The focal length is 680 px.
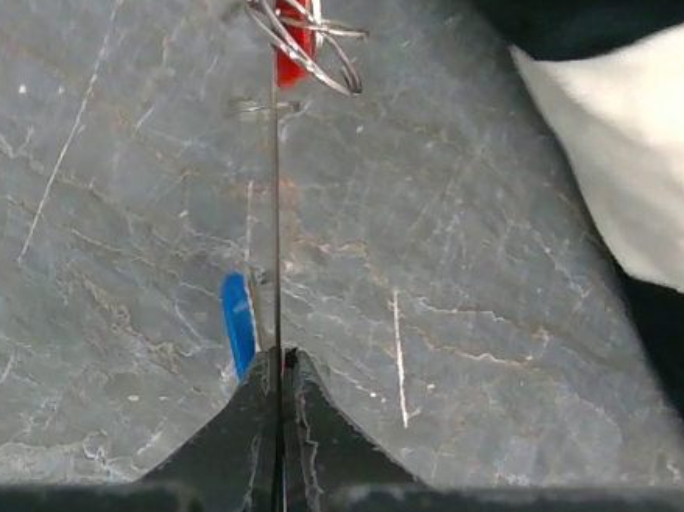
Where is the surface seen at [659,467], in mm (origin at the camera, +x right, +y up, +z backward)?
(207, -139, -450)

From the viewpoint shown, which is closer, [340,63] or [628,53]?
[628,53]

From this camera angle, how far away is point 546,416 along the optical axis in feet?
1.26

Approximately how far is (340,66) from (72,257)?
13.6cm

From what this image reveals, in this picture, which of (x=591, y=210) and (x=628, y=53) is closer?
(x=628, y=53)

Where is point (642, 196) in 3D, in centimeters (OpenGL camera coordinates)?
(12.3, 2.4, -28.8)

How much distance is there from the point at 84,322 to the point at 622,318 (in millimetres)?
311

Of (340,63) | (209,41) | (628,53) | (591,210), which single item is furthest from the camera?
(591,210)

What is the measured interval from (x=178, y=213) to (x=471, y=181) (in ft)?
0.49

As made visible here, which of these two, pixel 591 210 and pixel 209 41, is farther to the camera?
pixel 591 210

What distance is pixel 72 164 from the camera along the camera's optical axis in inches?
9.20

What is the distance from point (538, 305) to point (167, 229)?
0.21m

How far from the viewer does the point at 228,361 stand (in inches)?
10.78

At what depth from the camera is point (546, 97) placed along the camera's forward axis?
0.29 meters

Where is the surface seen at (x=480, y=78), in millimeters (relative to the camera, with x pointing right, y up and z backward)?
(65, 85, -333)

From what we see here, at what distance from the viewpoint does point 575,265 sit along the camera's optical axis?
1.258 ft

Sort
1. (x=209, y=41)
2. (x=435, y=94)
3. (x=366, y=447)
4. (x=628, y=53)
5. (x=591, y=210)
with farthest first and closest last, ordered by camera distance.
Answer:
(x=591, y=210) > (x=435, y=94) > (x=209, y=41) > (x=628, y=53) > (x=366, y=447)

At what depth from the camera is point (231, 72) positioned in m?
0.26

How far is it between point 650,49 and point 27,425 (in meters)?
0.25

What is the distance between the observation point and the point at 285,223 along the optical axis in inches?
11.12

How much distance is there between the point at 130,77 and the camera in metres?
0.24

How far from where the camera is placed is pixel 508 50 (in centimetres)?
34.0

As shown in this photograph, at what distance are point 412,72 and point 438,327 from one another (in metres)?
0.12
